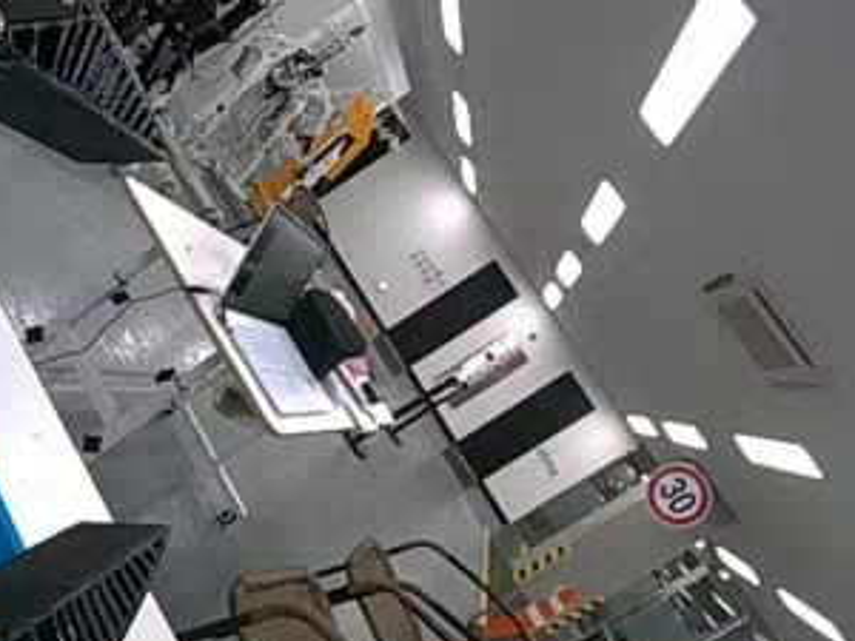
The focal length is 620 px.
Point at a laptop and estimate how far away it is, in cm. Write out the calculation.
Pixel: (283, 254)
Edges: (271, 209), (278, 411)
Size in pixels = sqrt((278 - 271)^2 + (411 - 209)^2) = 202 px
Actual size: about 39.2 cm
Depth = focal length * actual size / size in pixels = 620 * 39.2 / 202 = 120.3 cm
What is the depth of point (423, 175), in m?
8.11
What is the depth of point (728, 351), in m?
4.60
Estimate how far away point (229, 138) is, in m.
5.44
